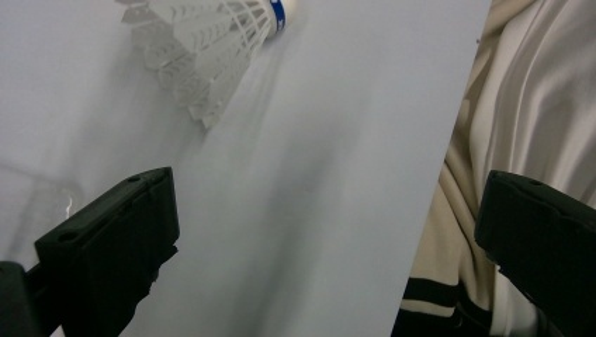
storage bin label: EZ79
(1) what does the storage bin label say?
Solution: the storage bin label says EZ79.
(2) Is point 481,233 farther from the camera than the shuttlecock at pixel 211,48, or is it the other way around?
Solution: My answer is the shuttlecock at pixel 211,48.
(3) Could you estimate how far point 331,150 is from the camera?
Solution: Approximately 17.6 cm.
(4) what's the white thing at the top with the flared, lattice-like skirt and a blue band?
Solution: it's a badminton shuttlecock.
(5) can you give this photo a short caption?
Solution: a white shuttlecock lies on a pale surface beside some rumpled cream fabric, seen between black gripper fingers.
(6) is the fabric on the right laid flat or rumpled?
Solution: it's rumpled, with lots of loose folds.
